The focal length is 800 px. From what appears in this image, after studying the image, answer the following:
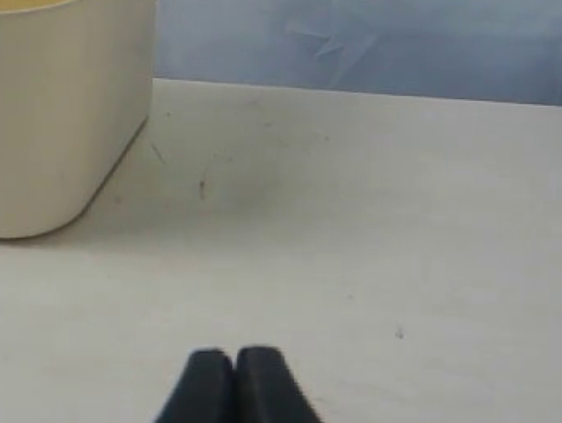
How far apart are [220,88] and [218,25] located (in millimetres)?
147

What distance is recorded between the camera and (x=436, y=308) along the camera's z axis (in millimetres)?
432

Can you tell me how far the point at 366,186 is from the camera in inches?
21.27

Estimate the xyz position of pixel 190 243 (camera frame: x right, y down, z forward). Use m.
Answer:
(-0.053, 0.019, 0.472)

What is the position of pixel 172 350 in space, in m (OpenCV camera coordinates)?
(-0.053, 0.068, 0.392)

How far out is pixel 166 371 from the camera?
379 millimetres

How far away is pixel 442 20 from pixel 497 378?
1.484ft

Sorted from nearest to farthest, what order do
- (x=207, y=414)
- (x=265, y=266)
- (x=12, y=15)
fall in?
(x=207, y=414) < (x=12, y=15) < (x=265, y=266)

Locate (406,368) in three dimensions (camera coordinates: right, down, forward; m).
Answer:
(0.060, 0.075, 0.391)

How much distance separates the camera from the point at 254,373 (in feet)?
0.348

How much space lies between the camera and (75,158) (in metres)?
0.462

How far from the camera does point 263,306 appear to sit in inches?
16.74

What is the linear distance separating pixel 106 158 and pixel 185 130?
0.097 metres

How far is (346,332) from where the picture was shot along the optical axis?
411 mm

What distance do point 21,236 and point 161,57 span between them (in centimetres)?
39.9

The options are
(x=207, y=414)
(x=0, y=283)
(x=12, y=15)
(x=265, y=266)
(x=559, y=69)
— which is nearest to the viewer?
(x=207, y=414)

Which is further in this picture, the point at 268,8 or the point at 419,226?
the point at 268,8

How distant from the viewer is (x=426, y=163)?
57.1 centimetres

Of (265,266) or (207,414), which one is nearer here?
(207,414)

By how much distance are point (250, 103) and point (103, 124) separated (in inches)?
7.16

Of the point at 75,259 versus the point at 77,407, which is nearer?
the point at 77,407

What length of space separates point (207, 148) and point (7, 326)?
8.67 inches

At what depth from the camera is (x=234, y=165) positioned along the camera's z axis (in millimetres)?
558
